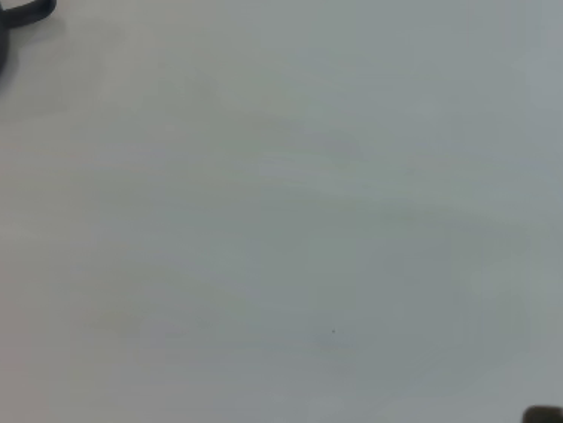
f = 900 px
Can you tell how far point x=125, y=213 is from the camera, in centimeters? Just the number.
Answer: 53.8
Find the distance between point x=347, y=277 and the camera. I need it in centimeters. Just the number.
Answer: 52.0
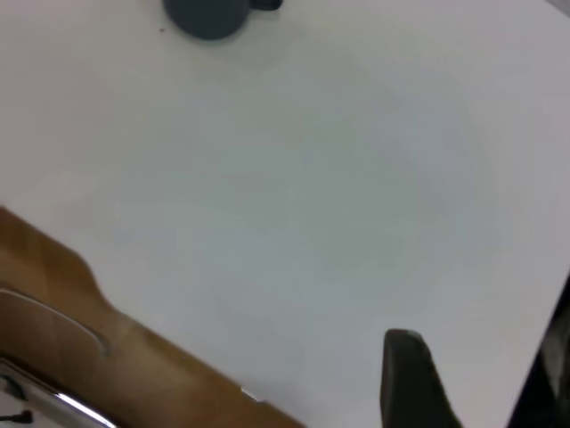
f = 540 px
Can you tell how far point x=74, y=333 is from the camera, in centimeters? Just the number.
Answer: 49.7
Find the distance between point x=497, y=96 and the camera. I need it in centimeters. Just the number.
Answer: 63.3
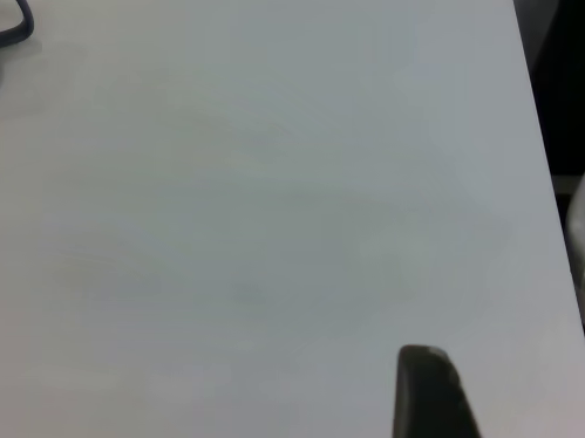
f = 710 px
Can you tell how far point x=107, y=179 is from the camera, in centimeters? Just the number.
Answer: 53.1
Find the distance between point x=117, y=1 and the camera. I need it in centimeters. Just the number.
Answer: 62.2
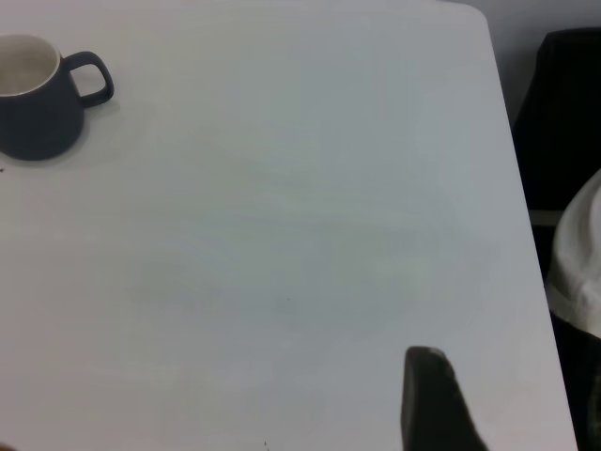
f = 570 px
Can you tell how far point x=66, y=118 is from the camera, in centimeters? Just the number.
Answer: 53.6
Find the distance between point x=32, y=427 and the camera. I need it in centimeters. Just the number.
Answer: 43.1
